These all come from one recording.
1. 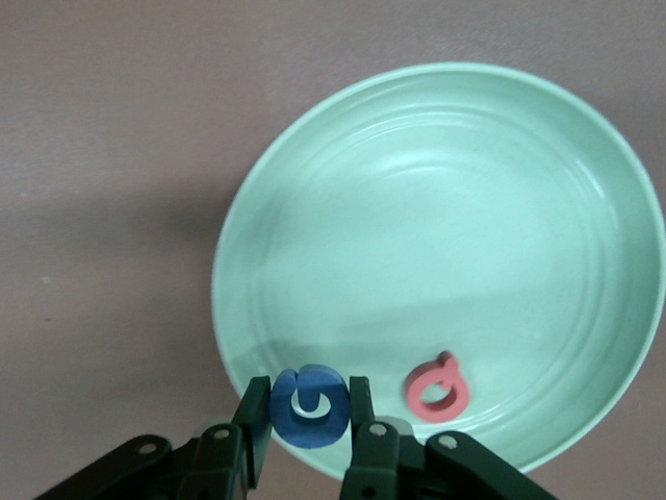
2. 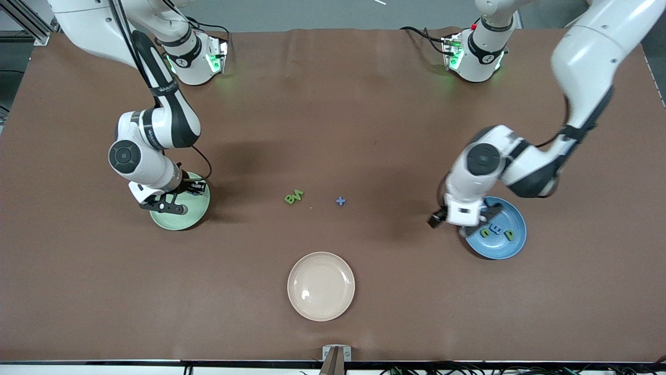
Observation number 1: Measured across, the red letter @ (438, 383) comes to 31 millimetres.
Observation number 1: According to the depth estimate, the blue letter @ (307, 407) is 147 millimetres from the camera.
